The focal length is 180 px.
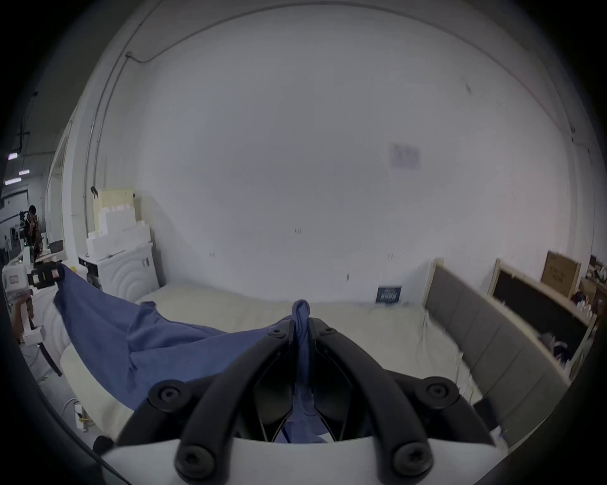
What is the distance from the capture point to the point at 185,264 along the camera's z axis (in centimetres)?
129.1

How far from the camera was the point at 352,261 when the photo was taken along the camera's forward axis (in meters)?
1.14

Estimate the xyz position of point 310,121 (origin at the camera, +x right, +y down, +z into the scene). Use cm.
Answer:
(4.1, -76.1, 96.5)

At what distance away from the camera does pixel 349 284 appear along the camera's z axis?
1170 millimetres

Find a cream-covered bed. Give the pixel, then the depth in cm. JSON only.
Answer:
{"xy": [377, 335], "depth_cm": 80.8}

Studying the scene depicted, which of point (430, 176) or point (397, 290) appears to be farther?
point (397, 290)

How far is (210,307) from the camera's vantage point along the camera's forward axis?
1.01 metres

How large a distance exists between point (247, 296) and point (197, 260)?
0.50 m

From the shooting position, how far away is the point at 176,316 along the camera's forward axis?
845 mm

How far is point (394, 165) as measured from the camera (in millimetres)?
973

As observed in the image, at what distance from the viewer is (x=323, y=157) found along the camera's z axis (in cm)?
101.3

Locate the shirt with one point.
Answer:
(147,347)

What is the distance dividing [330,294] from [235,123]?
1.36m

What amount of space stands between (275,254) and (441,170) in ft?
4.22

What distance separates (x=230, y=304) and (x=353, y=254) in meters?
0.87

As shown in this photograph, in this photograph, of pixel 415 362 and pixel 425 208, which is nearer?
pixel 415 362

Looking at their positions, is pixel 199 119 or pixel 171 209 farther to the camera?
pixel 171 209

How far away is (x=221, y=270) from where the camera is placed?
4.108 ft

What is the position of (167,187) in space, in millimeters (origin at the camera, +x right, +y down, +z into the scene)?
(-1124, -460, 1165)
